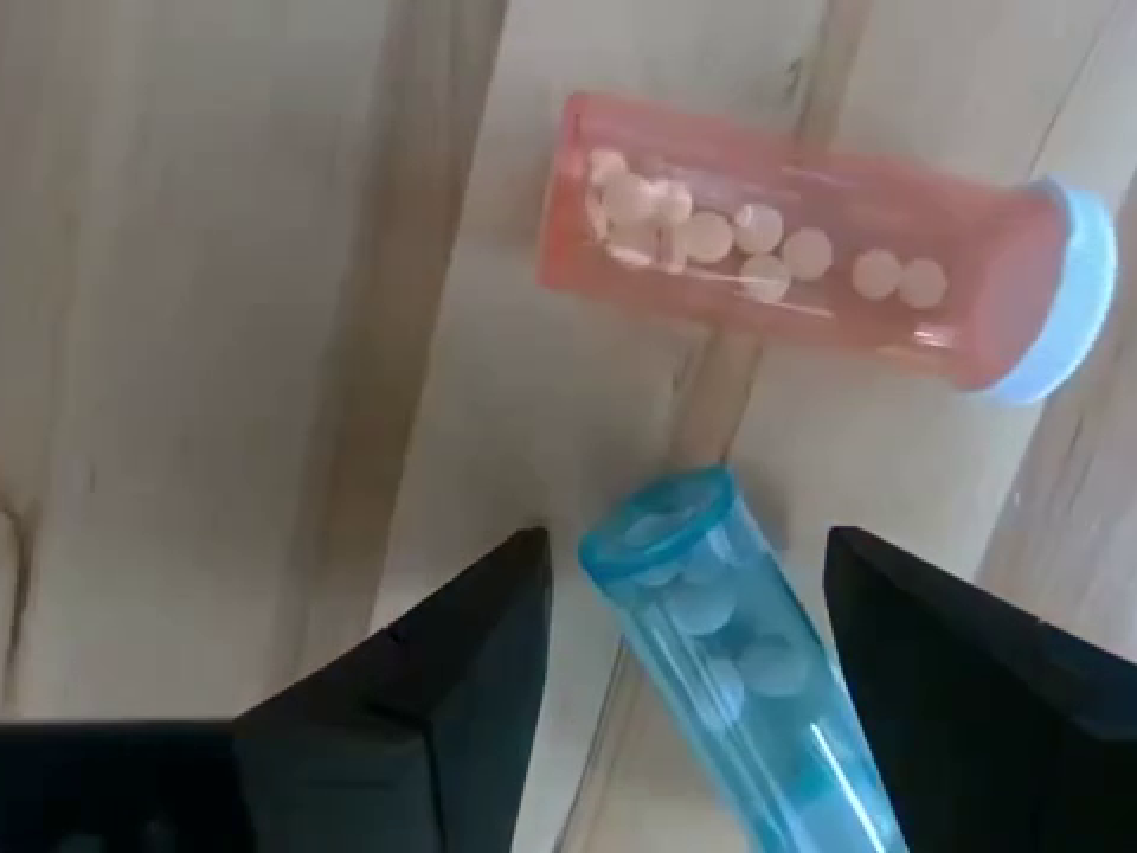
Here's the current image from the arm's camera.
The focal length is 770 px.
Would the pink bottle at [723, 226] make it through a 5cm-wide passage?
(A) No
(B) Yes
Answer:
B
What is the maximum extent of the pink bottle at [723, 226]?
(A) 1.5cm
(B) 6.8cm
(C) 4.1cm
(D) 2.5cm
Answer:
B
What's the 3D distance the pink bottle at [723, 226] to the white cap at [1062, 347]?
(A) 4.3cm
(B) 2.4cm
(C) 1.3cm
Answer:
A
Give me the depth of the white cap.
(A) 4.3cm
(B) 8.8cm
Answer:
B
